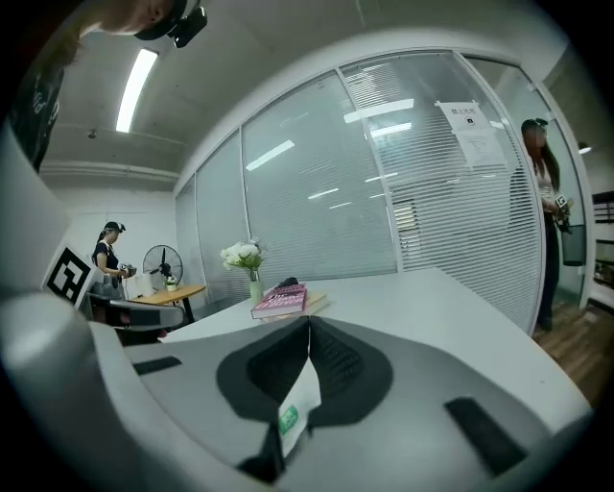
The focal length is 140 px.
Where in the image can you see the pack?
[295, 408]

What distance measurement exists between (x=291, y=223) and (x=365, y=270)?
0.597 meters

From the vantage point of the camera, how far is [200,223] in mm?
1670

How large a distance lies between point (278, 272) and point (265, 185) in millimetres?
716

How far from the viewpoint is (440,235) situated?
0.631 m

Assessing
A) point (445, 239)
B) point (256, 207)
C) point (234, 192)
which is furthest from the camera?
point (234, 192)

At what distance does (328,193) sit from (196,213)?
193.8 cm

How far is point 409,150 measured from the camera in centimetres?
65.4

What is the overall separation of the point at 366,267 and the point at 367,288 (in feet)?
0.799

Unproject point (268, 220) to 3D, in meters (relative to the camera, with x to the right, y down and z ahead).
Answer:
(-0.338, -0.207, 1.130)

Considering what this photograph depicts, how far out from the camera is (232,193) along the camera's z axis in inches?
51.97

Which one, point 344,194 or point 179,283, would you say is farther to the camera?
point 179,283

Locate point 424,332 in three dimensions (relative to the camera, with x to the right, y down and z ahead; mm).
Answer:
(259, 194, 250)

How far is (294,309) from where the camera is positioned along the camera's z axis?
0.405 meters

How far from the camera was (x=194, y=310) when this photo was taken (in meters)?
2.118

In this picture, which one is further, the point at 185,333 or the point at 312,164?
the point at 312,164

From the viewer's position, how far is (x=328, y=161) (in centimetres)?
87.5

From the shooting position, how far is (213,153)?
1.502 meters
